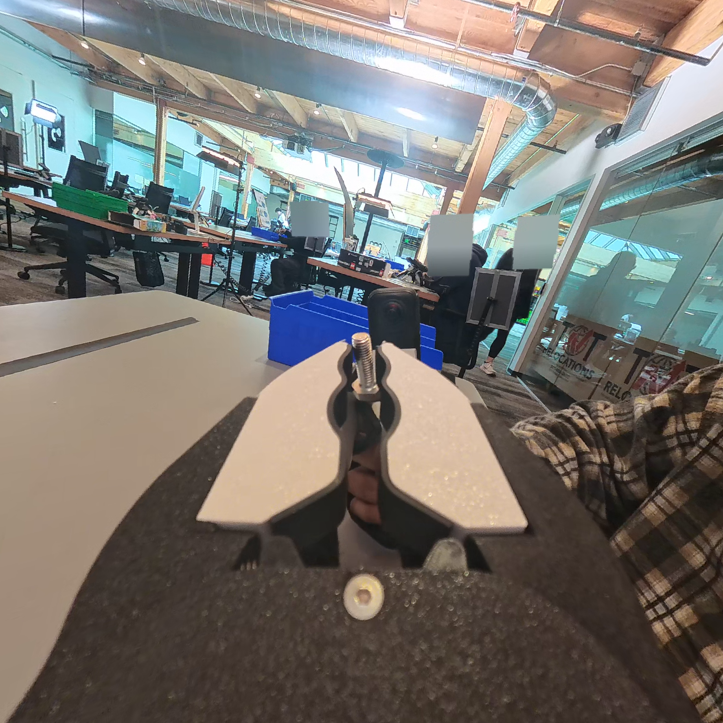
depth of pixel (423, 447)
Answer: approx. 7.9 cm
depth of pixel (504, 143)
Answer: approx. 477.6 cm
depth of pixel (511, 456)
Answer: approx. 7.7 cm
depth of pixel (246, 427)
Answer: approx. 8.4 cm
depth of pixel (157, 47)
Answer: approx. 391.7 cm
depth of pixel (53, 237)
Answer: approx. 256.5 cm
